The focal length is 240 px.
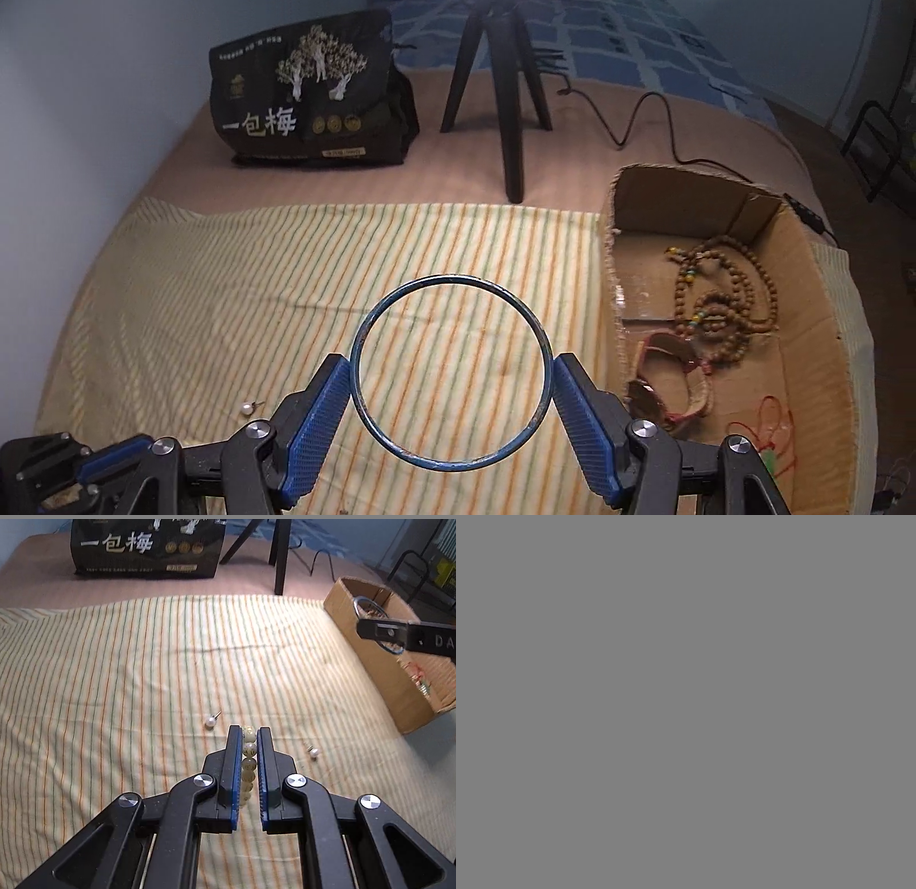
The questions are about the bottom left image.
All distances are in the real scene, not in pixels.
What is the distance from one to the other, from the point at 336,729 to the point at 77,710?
25.7 cm

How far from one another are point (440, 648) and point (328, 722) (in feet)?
0.509

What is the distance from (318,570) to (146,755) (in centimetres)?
50.8

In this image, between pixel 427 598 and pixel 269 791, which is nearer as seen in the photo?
pixel 269 791

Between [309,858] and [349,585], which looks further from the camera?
[349,585]

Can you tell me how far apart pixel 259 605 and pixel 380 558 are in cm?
212.2

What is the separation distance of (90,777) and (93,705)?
67mm

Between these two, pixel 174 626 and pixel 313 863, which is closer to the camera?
pixel 313 863

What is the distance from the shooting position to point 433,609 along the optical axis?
1482 millimetres

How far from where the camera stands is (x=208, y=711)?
0.725 ft

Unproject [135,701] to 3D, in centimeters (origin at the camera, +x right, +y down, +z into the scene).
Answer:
(-8.5, 0.0, 21.0)

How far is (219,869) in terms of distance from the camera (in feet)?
0.503

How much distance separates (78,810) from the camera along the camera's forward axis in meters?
0.150

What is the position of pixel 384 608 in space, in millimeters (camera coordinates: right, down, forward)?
(313, -182, 377)

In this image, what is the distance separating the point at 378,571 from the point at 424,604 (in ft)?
1.740

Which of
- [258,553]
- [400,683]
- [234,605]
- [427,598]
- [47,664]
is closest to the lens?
[47,664]

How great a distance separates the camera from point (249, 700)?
236 mm

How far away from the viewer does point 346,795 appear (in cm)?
20.1

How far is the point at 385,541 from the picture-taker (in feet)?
4.521

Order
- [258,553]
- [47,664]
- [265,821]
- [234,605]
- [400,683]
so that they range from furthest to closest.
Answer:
[258,553] > [234,605] > [400,683] > [47,664] > [265,821]

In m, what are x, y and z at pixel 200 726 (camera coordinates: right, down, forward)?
(-0.024, 0.020, 0.211)

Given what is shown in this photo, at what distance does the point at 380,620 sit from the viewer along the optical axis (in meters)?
0.146

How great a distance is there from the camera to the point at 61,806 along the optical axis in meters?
0.147
